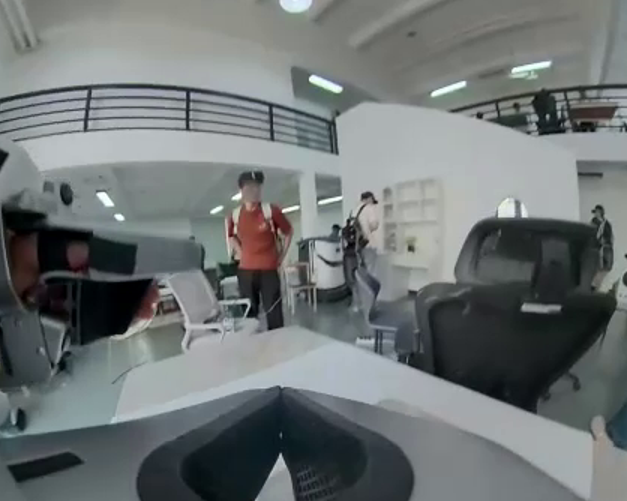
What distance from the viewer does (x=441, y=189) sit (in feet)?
10.272

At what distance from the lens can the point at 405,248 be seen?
141.65 inches

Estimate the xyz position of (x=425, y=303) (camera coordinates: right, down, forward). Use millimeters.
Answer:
(273, 123, 517)

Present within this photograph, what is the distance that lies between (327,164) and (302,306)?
2860 millimetres

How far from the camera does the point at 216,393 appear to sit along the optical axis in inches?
16.24

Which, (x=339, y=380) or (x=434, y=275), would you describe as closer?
(x=339, y=380)

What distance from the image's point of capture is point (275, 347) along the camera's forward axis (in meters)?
0.658

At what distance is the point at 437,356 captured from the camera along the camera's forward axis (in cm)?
52.3

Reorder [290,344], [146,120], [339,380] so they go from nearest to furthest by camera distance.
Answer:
[339,380]
[290,344]
[146,120]

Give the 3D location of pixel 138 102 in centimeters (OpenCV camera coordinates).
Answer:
(-241.9, -224.5, 246.2)

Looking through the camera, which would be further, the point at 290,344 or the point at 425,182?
the point at 425,182

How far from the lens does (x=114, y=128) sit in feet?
7.488

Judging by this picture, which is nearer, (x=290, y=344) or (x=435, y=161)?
(x=290, y=344)

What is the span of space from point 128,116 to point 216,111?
1356 millimetres

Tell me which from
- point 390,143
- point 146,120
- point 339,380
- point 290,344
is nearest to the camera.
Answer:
point 339,380

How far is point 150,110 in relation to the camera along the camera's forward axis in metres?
2.583

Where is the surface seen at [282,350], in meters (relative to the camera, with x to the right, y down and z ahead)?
(-0.090, 0.302, 0.638)

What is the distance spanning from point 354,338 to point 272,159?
10.129ft

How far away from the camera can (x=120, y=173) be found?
2.967 meters

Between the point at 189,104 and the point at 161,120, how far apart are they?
0.516 m

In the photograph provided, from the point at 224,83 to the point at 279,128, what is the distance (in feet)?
4.132

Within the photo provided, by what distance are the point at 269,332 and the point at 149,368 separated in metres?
0.430

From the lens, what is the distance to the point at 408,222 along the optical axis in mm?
3543
